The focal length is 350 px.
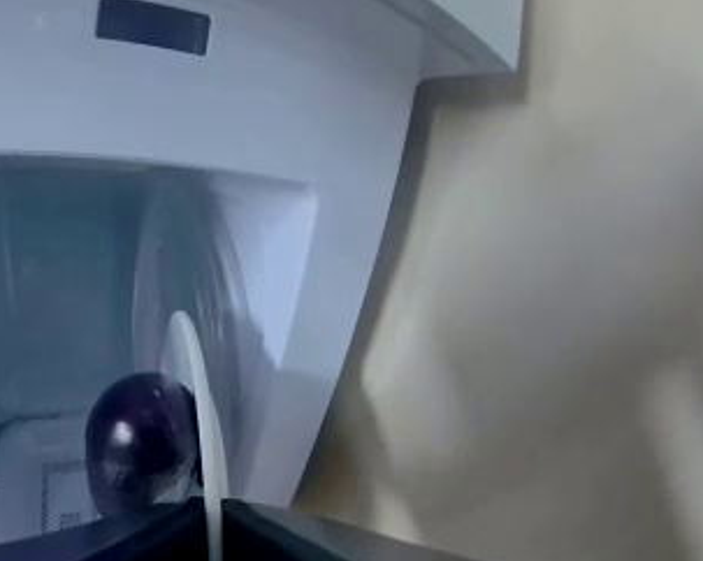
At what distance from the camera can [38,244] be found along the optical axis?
23.5 cm

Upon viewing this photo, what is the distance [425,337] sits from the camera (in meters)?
0.137

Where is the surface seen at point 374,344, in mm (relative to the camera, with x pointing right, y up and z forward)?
(11, -27, 155)

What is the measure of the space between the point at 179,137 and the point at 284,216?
2.03 inches

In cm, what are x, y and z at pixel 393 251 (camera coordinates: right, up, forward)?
(1.7, 1.2, 15.0)

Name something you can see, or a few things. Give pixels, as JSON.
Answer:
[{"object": "plate", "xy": [203, 390]}]

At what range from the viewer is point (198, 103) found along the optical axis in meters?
0.073

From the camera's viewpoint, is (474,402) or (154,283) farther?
(154,283)

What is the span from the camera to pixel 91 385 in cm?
30.1

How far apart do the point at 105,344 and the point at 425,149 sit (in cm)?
35.0

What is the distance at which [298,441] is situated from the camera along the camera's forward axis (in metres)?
0.147

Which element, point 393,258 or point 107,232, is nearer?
point 393,258

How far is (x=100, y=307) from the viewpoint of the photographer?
0.966 feet

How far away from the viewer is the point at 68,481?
0.761ft

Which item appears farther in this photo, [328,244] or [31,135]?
[328,244]

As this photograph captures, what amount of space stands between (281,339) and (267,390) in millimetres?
22

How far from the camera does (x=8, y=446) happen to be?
0.675 ft

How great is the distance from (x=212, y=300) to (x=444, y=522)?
134 mm
